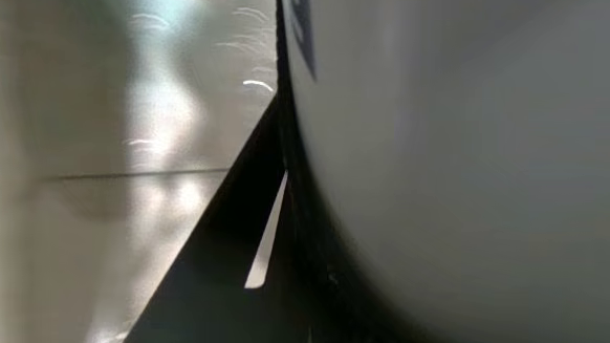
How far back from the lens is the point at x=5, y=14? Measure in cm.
Approximately 48.1 centimetres.
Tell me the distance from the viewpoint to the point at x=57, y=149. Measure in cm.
Approximately 49.8 centimetres.
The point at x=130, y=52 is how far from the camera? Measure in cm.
Approximately 49.8 centimetres.
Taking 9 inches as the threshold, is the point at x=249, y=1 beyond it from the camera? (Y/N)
Y.
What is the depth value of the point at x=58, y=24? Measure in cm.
Approximately 48.7 centimetres.
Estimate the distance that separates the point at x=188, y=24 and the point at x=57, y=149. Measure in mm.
Approximately 127 millimetres.
